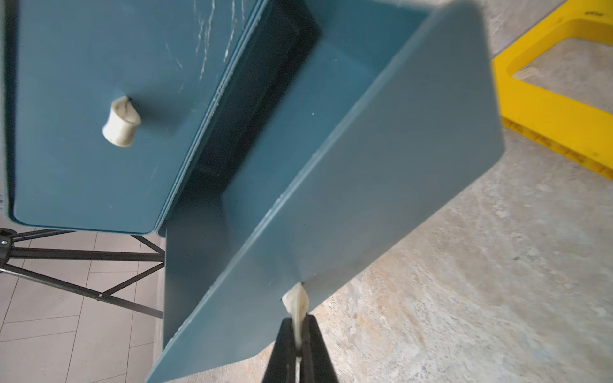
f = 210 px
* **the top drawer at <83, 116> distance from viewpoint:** 100 millimeters.
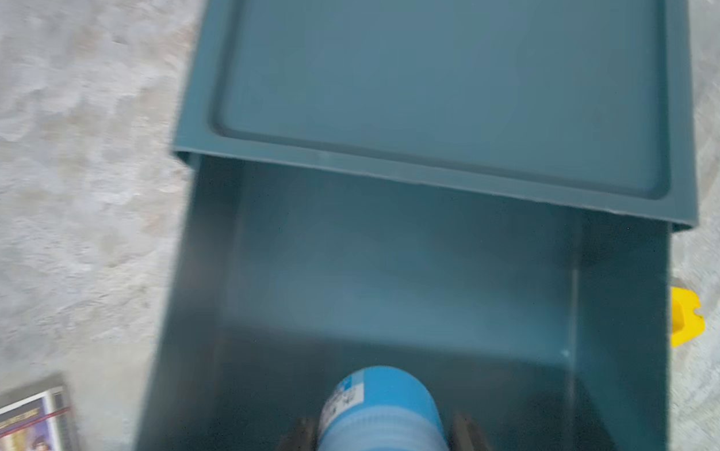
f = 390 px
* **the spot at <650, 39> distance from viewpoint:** 146 millimeters.
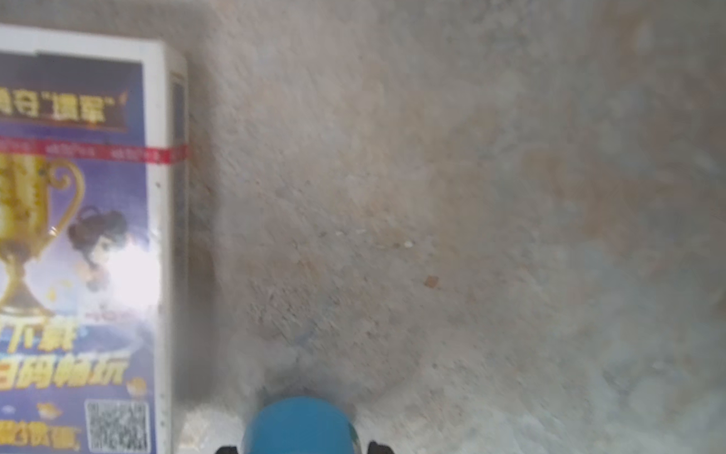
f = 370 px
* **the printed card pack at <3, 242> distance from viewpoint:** 66 millimeters.
